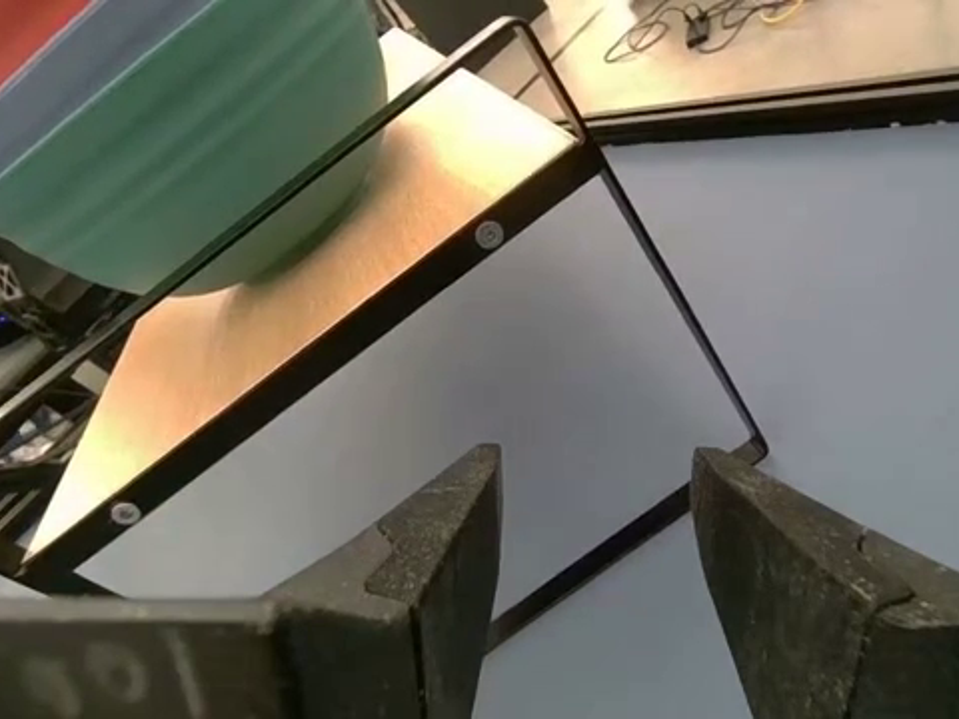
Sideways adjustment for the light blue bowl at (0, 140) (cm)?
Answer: left: 15.2
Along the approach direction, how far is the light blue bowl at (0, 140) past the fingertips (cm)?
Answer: 7.9
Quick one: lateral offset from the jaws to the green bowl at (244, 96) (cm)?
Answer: left: 9.6
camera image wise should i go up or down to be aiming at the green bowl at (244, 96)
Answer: up
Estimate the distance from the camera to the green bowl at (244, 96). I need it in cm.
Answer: 18.2
